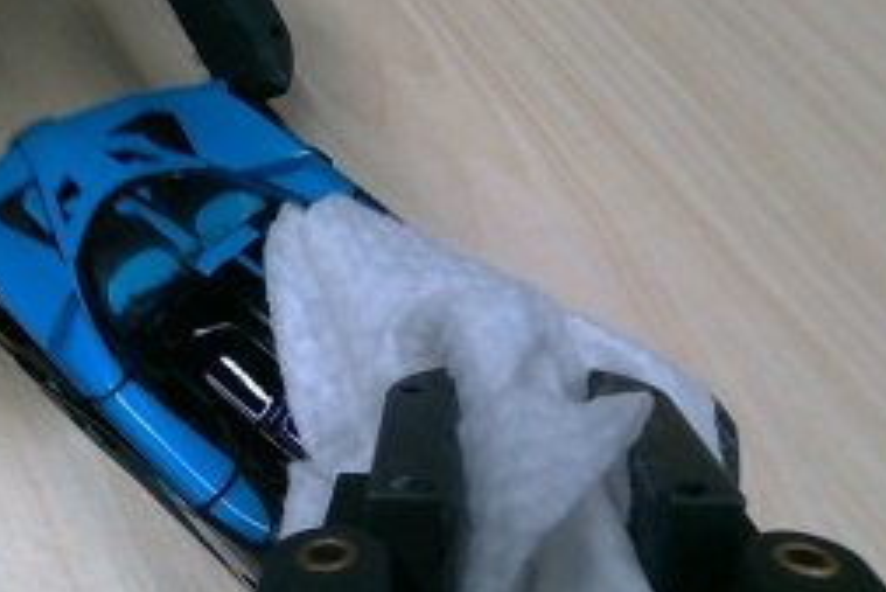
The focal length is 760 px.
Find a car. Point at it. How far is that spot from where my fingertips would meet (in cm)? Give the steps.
Where the fingertips would meet: at (503, 422), depth ≈ 11.2 cm
Car: at (103, 246), depth ≈ 12.6 cm
Ahead = object depth - fingertip depth = 12.6 - 11.2 = 1.4 cm
Right of the fingertips ≈ -6.5 cm
Down from the fingertips ≈ -2.8 cm
Total distance = √(ahead² + right² + down²) = √(1.4² + (-6.5)² + (-2.8)²) = 7.2 cm
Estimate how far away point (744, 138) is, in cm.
19.5
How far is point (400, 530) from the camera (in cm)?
7.0
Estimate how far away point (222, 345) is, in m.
0.106
